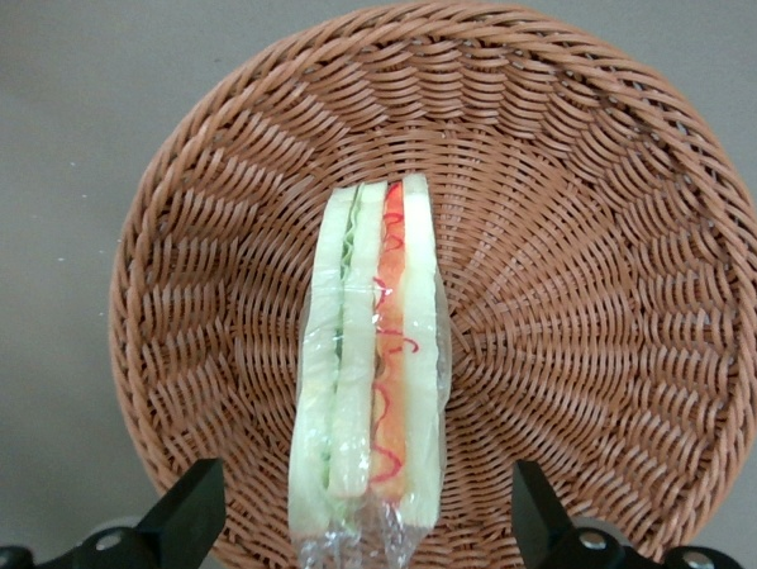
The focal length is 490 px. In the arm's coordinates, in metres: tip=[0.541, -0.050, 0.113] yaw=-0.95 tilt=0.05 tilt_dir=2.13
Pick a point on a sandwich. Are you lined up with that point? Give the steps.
Sandwich: pixel (369, 380)
Spot straight below the gripper: (372, 468)
Error right in the picture ~ -0.002 m
Error up in the picture ~ 0.027 m
Picture right, in the arm's axes = (cos(yaw), sin(yaw)) = (cos(-0.95), sin(-0.95)) = (0.582, -0.813)
Picture up, in the arm's axes = (-sin(yaw), cos(yaw)) = (0.813, 0.582)
Move = error right * picture right + error up * picture up = -0.002 * (0.582, -0.813) + 0.027 * (0.813, 0.582) = (0.021, 0.017) m
Goal = tip + move = (0.541, -0.050) + (0.021, 0.017) = (0.562, -0.033) m
Distance to move = sqrt(0.021**2 + 0.017**2) = 0.027 m
Lined up (within 0.02 m)? 0.027 >= 0.02, so no
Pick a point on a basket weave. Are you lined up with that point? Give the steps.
Basket weave: pixel (596, 317)
Spot straight below the gripper: (372, 468)
Error right in the picture ~ 0.104 m
Error up in the picture ~ 0.034 m
Picture right, in the arm's axes = (cos(yaw), sin(yaw)) = (cos(-0.95), sin(-0.95)) = (0.582, -0.813)
Picture up, in the arm's axes = (-sin(yaw), cos(yaw)) = (0.813, 0.582)
Move = error right * picture right + error up * picture up = 0.104 * (0.582, -0.813) + 0.034 * (0.813, 0.582) = (0.088, -0.065) m
Goal = tip + move = (0.541, -0.050) + (0.088, -0.065) = (0.629, -0.115) m
Distance to move = sqrt(0.088**2 + (-0.065)**2) = 0.109 m
Lined up (within 0.02 m)? 0.109 >= 0.02, so no
